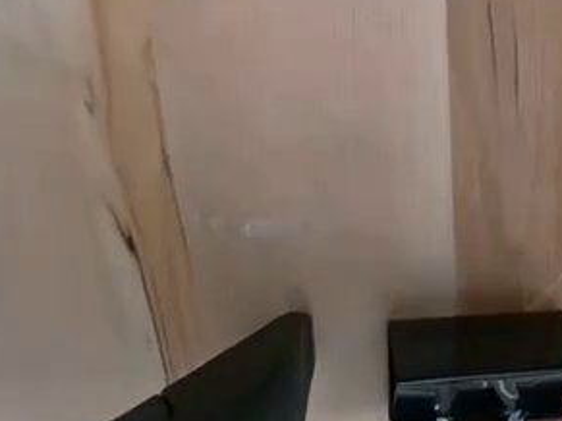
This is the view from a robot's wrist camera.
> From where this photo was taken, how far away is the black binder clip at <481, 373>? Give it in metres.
0.093 m.
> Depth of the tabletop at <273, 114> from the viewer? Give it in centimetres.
9.6 cm.
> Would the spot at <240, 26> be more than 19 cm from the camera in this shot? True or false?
False.
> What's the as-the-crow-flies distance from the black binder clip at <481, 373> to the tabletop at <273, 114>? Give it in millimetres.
51 mm.
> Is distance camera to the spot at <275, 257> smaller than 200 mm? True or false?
True.
